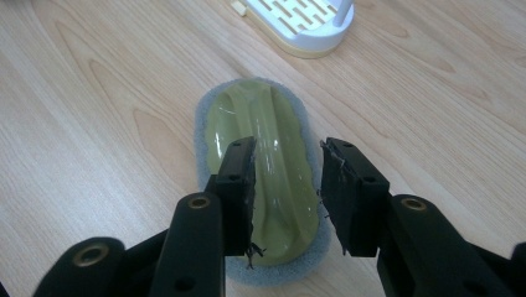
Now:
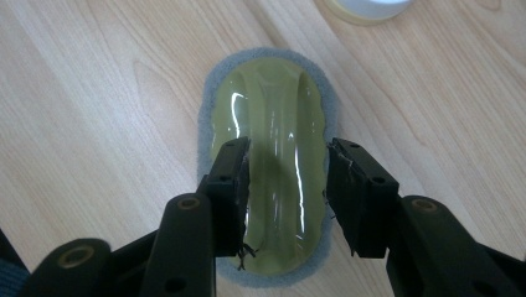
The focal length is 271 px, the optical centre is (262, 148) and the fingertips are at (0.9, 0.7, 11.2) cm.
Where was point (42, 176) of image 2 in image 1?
[49, 221]
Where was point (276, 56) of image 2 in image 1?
[250, 81]
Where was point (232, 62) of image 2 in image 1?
[216, 92]
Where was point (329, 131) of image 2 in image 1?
[304, 132]
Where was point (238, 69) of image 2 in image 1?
[223, 92]
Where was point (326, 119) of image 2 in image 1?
[300, 122]
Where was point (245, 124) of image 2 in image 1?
[234, 134]
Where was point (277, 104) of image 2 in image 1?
[259, 112]
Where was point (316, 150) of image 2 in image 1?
[298, 152]
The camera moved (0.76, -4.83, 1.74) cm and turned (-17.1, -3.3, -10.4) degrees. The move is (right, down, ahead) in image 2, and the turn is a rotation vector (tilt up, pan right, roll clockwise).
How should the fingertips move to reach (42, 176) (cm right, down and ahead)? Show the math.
Match in image 1: (49, 221)
Lens distortion: small
Without the rotation = (49, 221) rotated by (17.1, 3.3, 10.4) degrees = (74, 102)
Parallax in y = 102 − 176 = -74 px
Pixels from centre = 102 − 148 = -46 px
Depth = (focal length × move down − pixels from centre × move ahead) ÷ parallax = (271 × (-4.83) − (-46) × 1.74) ÷ (-74) = (-1308.93 − (-80.04)) ÷ (-74) = -1228.89 ÷ (-74) = 16.6 cm
Right of the camera ≈ -13.6 cm
Down from the camera ≈ 1.8 cm
Offset = (right, down, depth) − fingertips = (-13.6, 1.8, 16.6) − (0.9, 0.7, 11.2) = (-14.5, 1.1, 5.4) cm
If I closed now, would that point be between the fingertips? no
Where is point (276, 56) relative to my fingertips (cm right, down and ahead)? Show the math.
Match in image 1: (250, 81)
Lens distortion: small
Without the rotation = (250, 81) rotated by (17.1, 3.3, 10.4) degrees = (287, -14)
Parallax in y = -14 − 56 = -70 px
Pixels from centre = -14 − 148 = -162 px
Depth = (focal length × move down − pixels from centre × move ahead) ÷ parallax = (271 × (-4.83) − (-162) × 1.74) ÷ (-70) = (-1308.93 − (-281.88)) ÷ (-70) = -1027.05 ÷ (-70) = 14.7 cm
Right of the camera = (x − centre x) × depth ÷ focal length = (276 − 262) × 14.7 ÷ 271 = 0.8 cm
Down from the camera = (y − centre y) × depth ÷ focal length = (56 − 148) × 14.7 ÷ 271 = -5.0 cm
Offset = (right, down, depth) − fingertips = (0.8, -5.0, 14.7) − (0.9, 0.7, 11.2) = (-0.1, -5.7, 3.5) cm
If I closed now, would that point be between the fingertips? no
